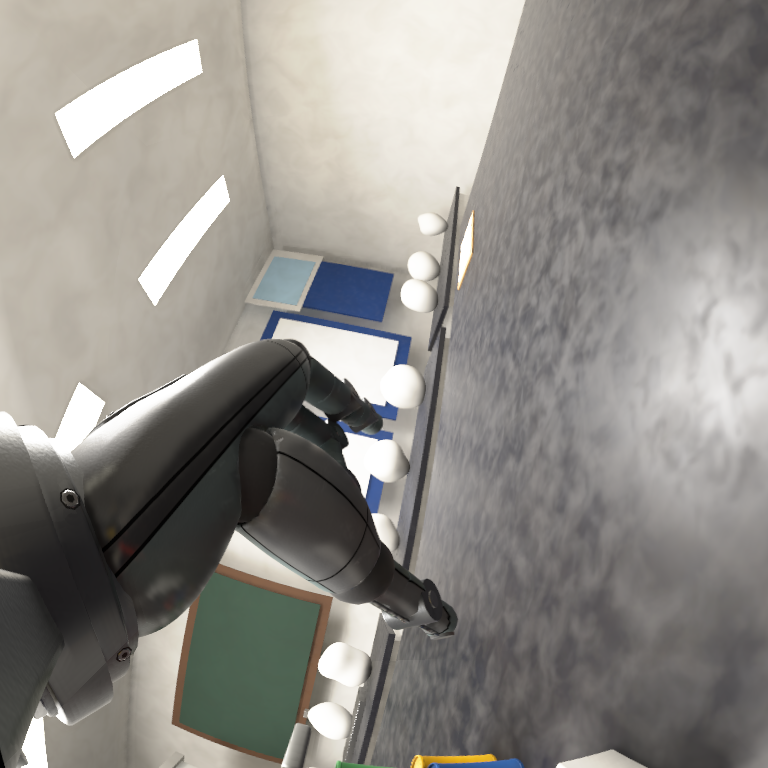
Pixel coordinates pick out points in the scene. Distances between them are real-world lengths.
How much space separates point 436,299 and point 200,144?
275.8 centimetres

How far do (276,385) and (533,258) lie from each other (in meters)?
0.60

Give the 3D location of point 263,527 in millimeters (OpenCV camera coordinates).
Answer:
(-31, 37, 81)

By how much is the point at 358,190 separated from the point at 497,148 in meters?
3.47

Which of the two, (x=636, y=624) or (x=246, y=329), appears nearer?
(x=636, y=624)

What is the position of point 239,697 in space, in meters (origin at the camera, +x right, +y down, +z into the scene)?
(-1.426, 3.094, 2.285)

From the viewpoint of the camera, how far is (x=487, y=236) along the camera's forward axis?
3.341 feet

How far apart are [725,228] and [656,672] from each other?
305 millimetres

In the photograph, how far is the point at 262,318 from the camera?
464.6 centimetres

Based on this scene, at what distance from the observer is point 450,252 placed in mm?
2832

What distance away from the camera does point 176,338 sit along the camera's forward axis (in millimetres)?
3193

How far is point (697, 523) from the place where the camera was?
0.485ft

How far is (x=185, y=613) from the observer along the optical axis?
288.1cm

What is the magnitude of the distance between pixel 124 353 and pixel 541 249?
311.1 cm

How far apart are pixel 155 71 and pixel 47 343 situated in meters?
2.17

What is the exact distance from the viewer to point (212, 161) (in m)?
2.82

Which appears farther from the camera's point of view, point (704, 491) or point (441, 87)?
point (441, 87)

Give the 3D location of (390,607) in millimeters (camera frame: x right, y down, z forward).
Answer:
(2, 86, 117)

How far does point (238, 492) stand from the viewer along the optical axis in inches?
2.93

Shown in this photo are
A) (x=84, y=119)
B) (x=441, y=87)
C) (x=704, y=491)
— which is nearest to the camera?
(x=704, y=491)

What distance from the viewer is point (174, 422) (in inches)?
2.67

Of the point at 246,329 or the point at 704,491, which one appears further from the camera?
the point at 246,329

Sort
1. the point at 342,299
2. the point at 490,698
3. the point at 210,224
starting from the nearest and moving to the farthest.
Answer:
the point at 490,698
the point at 210,224
the point at 342,299
